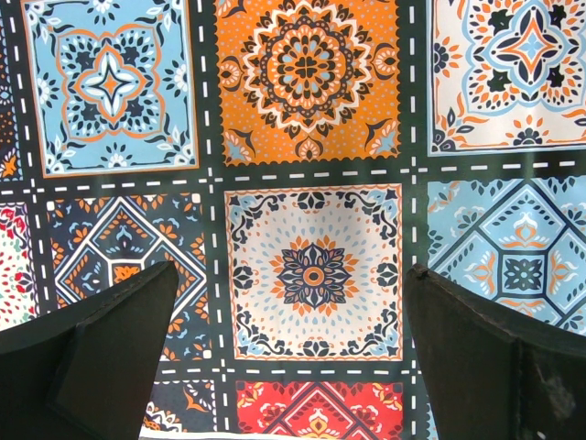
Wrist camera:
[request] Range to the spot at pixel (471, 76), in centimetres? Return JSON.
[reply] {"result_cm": 21}
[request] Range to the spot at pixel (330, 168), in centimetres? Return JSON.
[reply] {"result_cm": 22}
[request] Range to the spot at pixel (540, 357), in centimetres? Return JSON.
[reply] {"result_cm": 7}
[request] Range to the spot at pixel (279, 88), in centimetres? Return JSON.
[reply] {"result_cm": 22}
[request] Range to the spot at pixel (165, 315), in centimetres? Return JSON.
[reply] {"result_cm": 14}
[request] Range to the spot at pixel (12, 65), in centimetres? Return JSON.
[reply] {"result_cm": 24}
